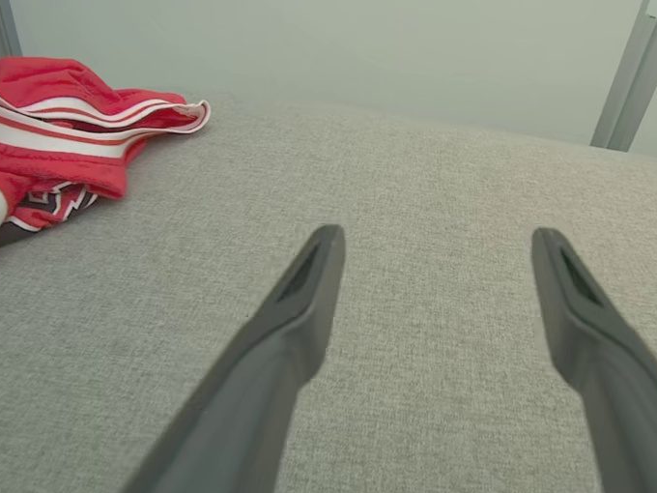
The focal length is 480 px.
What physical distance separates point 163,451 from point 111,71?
2.973 feet

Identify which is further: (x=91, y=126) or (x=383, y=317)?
(x=91, y=126)

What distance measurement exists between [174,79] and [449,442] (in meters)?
0.788

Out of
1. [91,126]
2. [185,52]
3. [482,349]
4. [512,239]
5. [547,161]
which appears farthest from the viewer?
[185,52]

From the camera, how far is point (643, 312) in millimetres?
241

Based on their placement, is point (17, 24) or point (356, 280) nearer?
point (356, 280)

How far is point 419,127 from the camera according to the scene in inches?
17.42

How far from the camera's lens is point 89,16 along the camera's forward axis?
31.25 inches

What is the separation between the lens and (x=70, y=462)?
195mm

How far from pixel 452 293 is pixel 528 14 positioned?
0.577 m

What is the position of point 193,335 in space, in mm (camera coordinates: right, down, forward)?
(-60, 41, 234)

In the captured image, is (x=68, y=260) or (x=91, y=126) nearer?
(x=68, y=260)

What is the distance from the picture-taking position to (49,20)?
2.663ft

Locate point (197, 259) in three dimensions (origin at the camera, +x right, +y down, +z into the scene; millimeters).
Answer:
(-69, 6, 273)

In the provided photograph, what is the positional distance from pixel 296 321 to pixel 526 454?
0.512ft

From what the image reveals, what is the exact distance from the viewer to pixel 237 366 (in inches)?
2.92

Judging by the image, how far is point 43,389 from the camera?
0.708ft

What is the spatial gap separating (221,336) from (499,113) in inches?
25.61

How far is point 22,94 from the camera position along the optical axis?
1.009 feet

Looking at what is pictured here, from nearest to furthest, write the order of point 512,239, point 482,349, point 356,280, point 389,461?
point 389,461, point 482,349, point 356,280, point 512,239

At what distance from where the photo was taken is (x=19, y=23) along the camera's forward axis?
0.826 metres

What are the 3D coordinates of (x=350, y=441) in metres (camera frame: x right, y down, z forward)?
(0.009, 0.078, 0.195)

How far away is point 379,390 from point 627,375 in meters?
0.155
